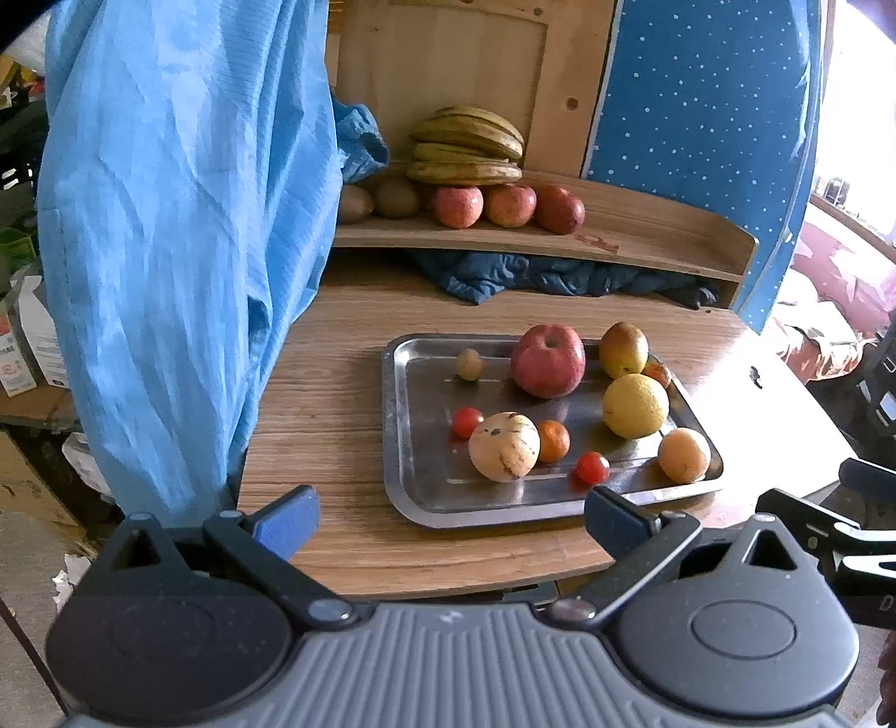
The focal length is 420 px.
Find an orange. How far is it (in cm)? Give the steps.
Pixel: (555, 435)
Endpoints: (553, 420), (554, 462)
Size in pixels = sqrt((554 - 553)**2 + (462 - 420)**2) = 42 px
Real size ~ 3.2 cm
Distance from the camera = focal length * real size / size in pixels = 420 * 3.2 / 42 = 32.0 cm
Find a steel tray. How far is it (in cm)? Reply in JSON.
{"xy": [434, 484], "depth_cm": 28.8}
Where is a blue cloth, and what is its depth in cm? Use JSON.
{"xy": [191, 175], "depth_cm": 20.0}
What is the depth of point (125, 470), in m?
0.226
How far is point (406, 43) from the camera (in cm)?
38.1
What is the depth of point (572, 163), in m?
0.517
